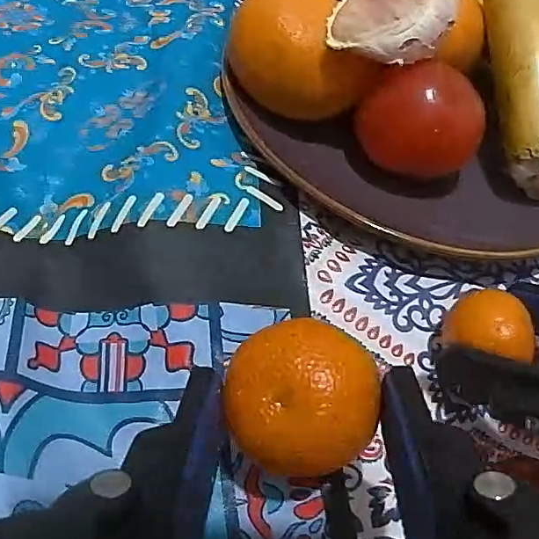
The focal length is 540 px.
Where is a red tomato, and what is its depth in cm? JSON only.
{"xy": [424, 124], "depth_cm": 18.9}
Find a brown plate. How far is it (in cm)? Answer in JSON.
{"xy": [472, 212], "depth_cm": 21.4}
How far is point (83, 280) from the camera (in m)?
0.168
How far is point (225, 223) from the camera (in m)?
0.185
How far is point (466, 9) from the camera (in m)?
0.220
